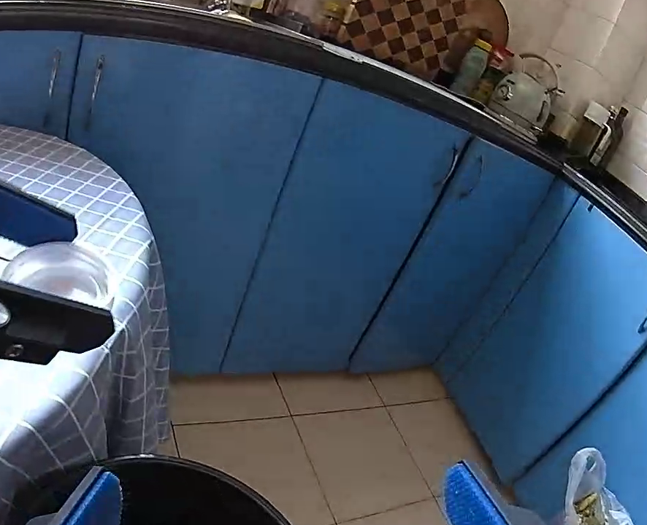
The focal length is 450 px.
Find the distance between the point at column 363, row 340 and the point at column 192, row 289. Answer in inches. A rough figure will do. About 20 inches.
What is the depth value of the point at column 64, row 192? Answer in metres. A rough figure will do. I'd estimate 0.41 metres.
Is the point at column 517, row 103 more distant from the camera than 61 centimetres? Yes
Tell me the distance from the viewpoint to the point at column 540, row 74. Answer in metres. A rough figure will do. About 1.23 metres from the camera.
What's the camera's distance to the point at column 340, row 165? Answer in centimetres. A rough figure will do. 81 centimetres, roughly.
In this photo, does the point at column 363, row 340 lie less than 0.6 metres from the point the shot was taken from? No
